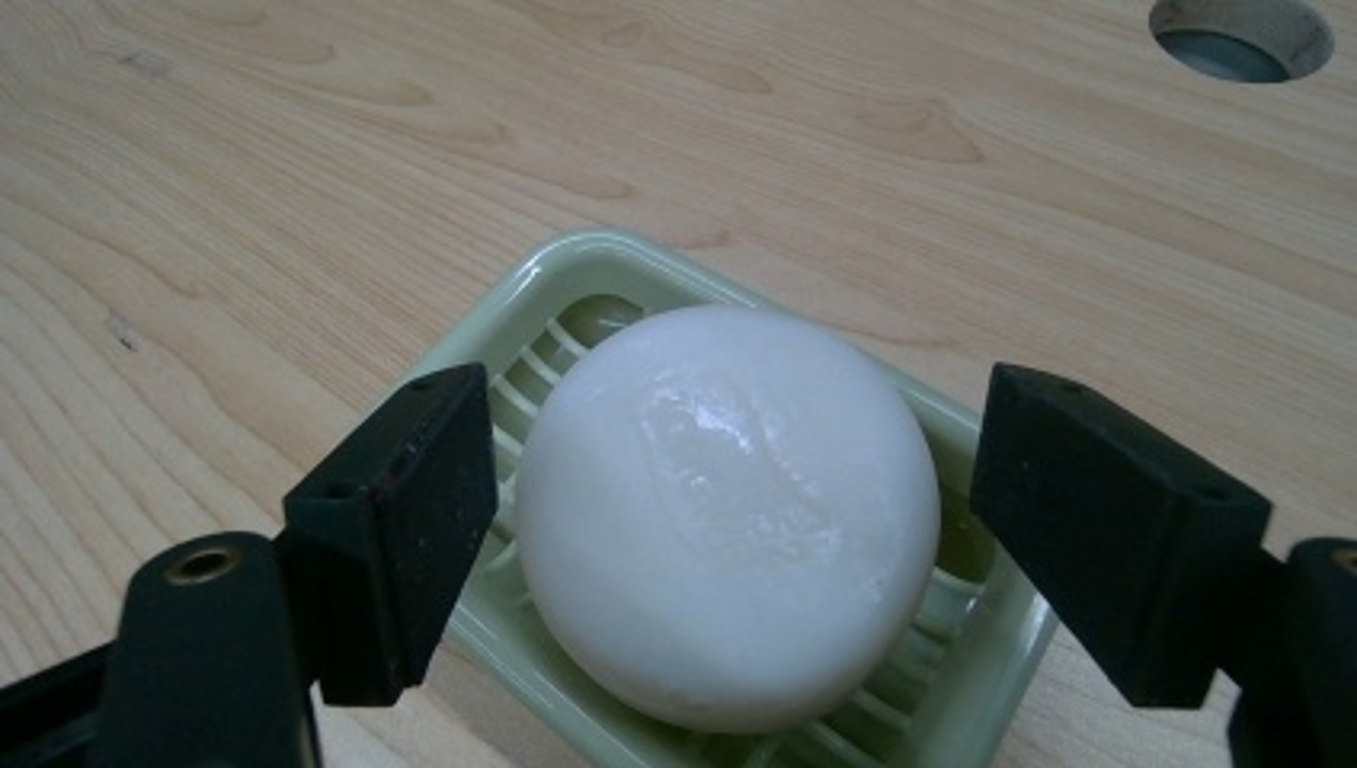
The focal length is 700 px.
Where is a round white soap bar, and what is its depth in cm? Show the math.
Location: (728, 481)
Endpoints: (520, 520), (936, 520)
Size in pixels = 936 − 520 = 416 px
Physical size ≈ 6.1 cm
Distance = focal length × physical size / size in pixels = 700 × 6.1 / 416 = 10.3 cm
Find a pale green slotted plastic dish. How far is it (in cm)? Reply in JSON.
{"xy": [926, 715], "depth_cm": 10.7}
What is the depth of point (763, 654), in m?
0.09
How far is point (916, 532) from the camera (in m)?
0.10
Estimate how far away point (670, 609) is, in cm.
9.4
